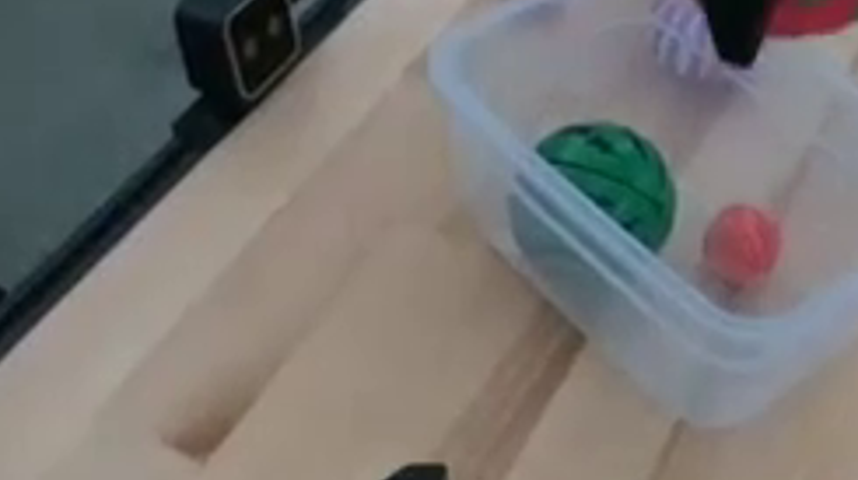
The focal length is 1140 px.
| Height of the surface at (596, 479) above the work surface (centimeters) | 0 |
